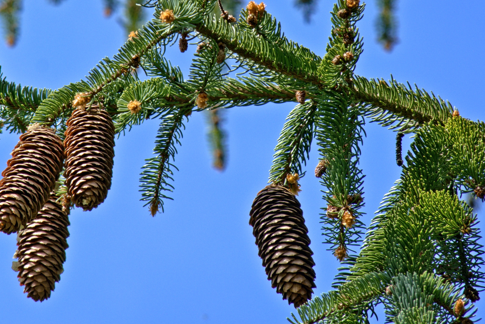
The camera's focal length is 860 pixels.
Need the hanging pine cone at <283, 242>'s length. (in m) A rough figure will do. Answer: approximately 0.12 m
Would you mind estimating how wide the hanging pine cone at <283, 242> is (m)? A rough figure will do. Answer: approximately 0.05 m
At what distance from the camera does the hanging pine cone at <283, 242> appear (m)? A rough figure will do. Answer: approximately 0.81 m
